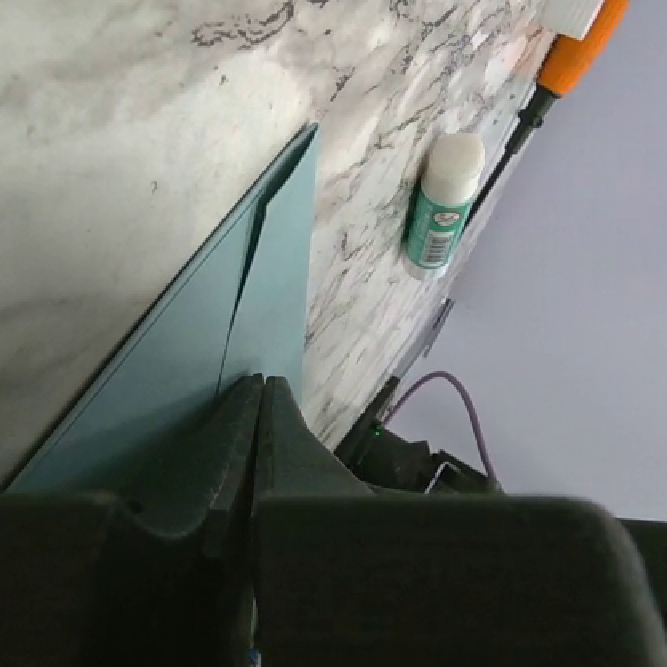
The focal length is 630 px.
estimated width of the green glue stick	1.9 cm
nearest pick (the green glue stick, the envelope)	the envelope
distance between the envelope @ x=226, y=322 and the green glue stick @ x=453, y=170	11.6 cm
